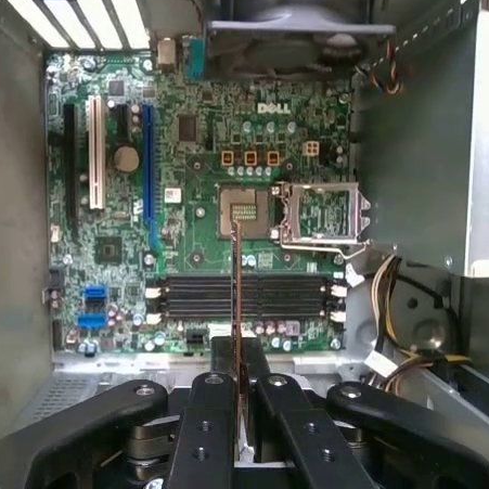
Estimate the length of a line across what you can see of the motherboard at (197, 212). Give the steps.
Real span ~ 22.5 cm
Endpoints: (197, 353), (198, 80)
Span in pixels = sqrt((198 - 197)**2 + (353 - 80)**2) = 273 px
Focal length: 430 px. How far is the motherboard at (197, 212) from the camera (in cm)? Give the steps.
Depth = focal length * real span / span in pixels = 430 * 22.5 / 273 = 35.4 cm
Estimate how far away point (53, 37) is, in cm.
31.1
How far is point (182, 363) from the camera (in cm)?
37.6
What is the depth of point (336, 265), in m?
0.36
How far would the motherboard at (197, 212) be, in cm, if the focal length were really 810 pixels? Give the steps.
Depth = focal length * real span / span in pixels = 810 * 22.5 / 273 = 66.8 cm
